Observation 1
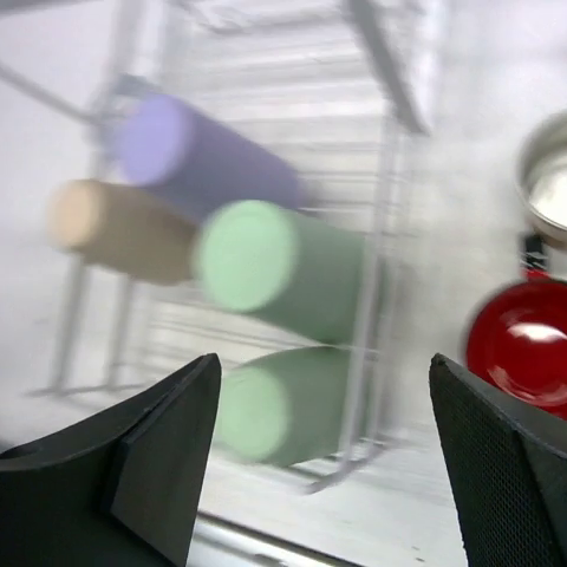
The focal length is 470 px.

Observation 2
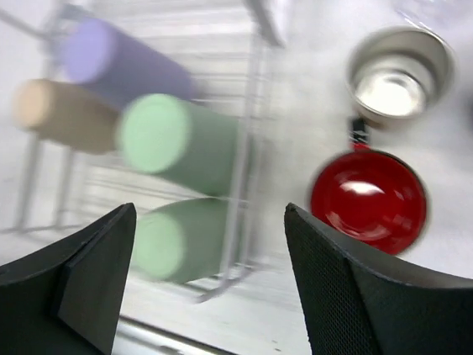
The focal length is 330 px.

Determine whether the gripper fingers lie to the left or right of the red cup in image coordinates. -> left
